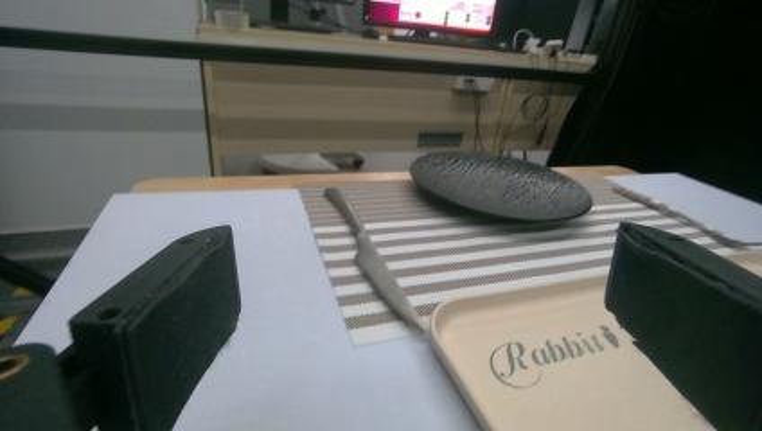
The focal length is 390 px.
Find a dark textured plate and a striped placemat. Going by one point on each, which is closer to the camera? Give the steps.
Dark textured plate: pixel (505, 187), depth ≈ 47.4 cm
Striped placemat: pixel (455, 254), depth ≈ 33.7 cm
Compare the depths: 33.7 < 47.4
Closer: striped placemat
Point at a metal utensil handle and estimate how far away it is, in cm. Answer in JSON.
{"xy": [335, 194], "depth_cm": 41.5}
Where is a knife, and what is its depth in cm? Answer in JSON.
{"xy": [371, 264], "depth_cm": 30.4}
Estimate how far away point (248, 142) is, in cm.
138.1
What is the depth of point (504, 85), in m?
1.598
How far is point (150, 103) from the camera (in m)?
1.195
